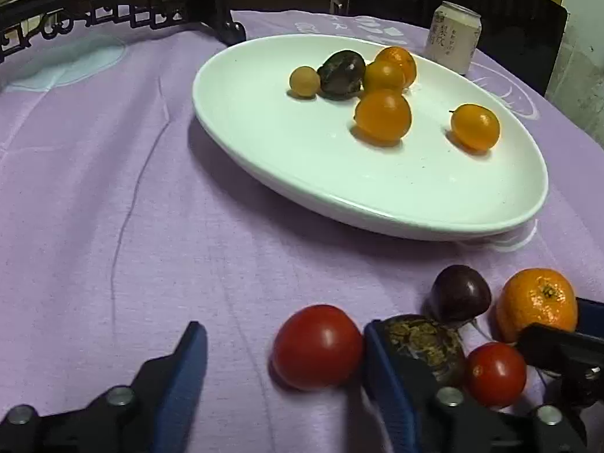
**Question:** Moving the center of a region of interest from the orange at 535,297 over to the red tomato at 317,346, is the horizontal move to the right or left?
**Answer:** Left

**Question:** If I put my fingers on the right side of the red tomato at 317,346, from the camera's view, are they between the red tomato at 317,346 and the orange at 535,297?
**Answer:** Yes

